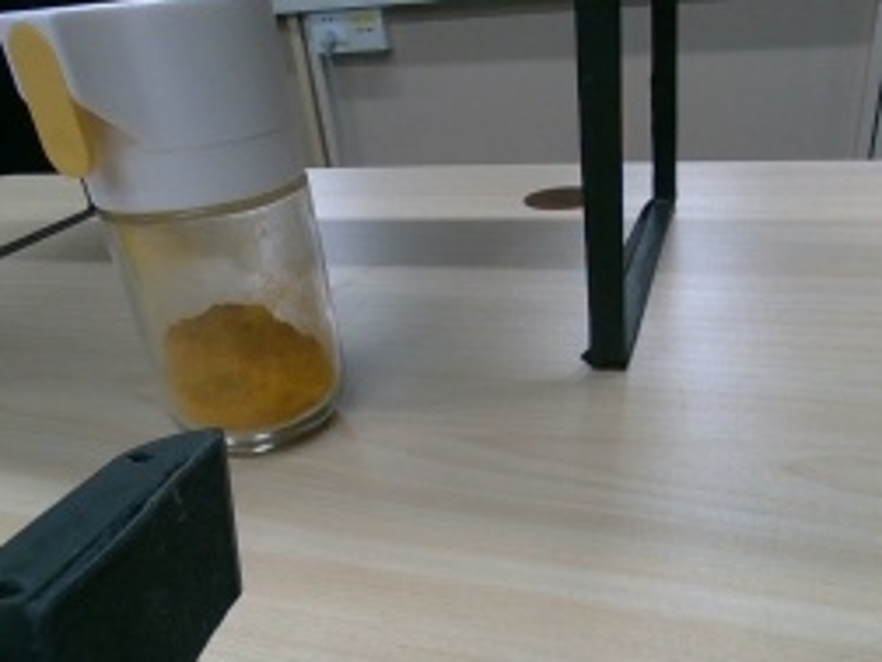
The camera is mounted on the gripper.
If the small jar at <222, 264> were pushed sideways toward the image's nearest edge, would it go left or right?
left
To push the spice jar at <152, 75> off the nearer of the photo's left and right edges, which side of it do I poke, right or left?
right
